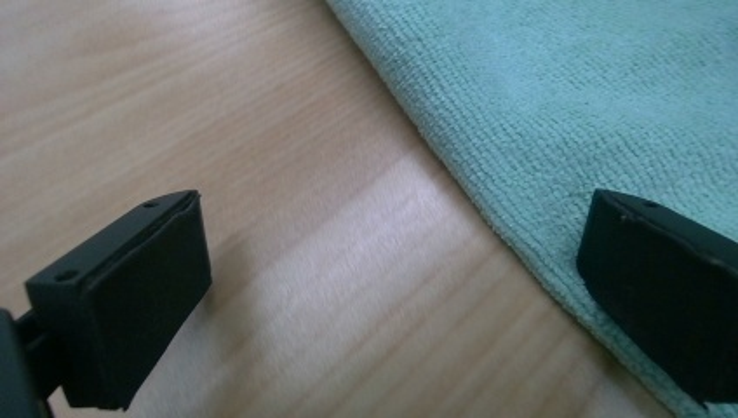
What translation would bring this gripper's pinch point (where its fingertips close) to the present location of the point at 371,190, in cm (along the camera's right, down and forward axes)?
(-0.4, -0.1, 0.0)

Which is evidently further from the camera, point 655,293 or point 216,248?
point 216,248

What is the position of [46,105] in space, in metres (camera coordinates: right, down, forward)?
(-0.105, -0.034, 0.122)

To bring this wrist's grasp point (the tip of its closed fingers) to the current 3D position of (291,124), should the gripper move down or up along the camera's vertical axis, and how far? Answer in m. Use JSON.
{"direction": "up", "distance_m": 0.022}

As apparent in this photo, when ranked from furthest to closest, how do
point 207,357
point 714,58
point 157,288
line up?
point 714,58 → point 207,357 → point 157,288

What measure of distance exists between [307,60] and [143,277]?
3.56 inches

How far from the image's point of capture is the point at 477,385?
88mm

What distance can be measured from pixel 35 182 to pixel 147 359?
84 millimetres

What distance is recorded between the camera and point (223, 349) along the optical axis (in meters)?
0.092

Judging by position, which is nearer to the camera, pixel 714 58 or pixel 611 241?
pixel 611 241

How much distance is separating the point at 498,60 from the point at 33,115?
0.146m

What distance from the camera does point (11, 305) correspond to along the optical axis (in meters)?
0.097

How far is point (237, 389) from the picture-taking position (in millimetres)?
89

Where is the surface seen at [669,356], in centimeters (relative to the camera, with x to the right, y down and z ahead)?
(5.3, 2.6, 6.6)

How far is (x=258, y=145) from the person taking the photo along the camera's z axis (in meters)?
0.115

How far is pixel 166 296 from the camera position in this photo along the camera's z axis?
69 mm

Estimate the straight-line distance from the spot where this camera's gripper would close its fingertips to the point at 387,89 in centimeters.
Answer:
3.7

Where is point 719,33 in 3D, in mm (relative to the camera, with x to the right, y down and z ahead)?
(110, -55, 118)

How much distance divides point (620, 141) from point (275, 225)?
94 millimetres

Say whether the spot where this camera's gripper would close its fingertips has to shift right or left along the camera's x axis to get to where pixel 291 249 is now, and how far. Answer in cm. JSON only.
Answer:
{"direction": "left", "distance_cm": 2.6}

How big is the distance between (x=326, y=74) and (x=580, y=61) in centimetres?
7.8

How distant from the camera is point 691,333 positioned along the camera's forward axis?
0.204ft

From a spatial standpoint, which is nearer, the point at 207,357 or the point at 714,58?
the point at 207,357

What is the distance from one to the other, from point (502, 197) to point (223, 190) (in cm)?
7.6

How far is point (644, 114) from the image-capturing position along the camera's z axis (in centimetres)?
10.2

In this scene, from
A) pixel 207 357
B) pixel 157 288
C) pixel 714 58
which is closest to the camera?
pixel 157 288

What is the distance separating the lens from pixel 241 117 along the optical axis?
4.67 inches
